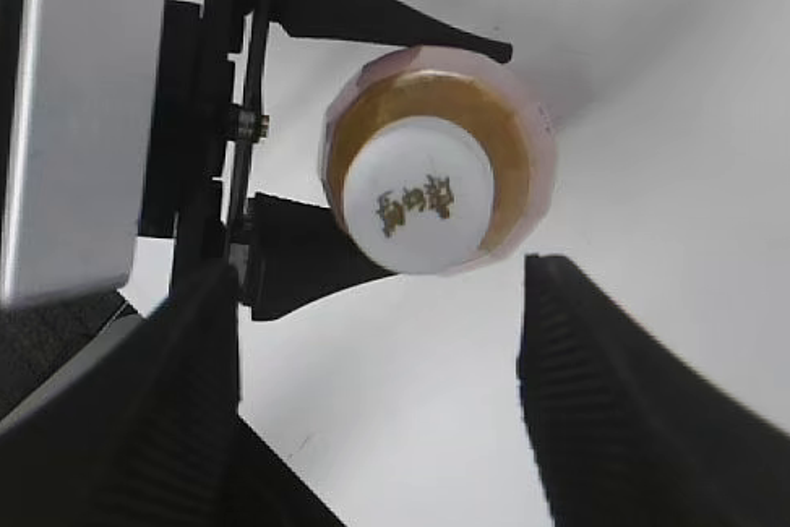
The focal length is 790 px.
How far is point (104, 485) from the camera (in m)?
0.07
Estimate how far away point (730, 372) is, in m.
0.35
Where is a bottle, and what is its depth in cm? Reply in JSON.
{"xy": [437, 148], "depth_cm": 17.3}
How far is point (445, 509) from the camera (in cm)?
37.6
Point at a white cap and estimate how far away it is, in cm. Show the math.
Pixel: (419, 180)
Opposite edges: (411, 271), (423, 117)
Span in pixels = sqrt((423 - 411)^2 + (271 - 117)^2) = 154 px
Physical span ≈ 3.4 cm
Distance from the camera = focal length * physical span / span in pixels = 790 * 3.4 / 154 = 17.4 cm
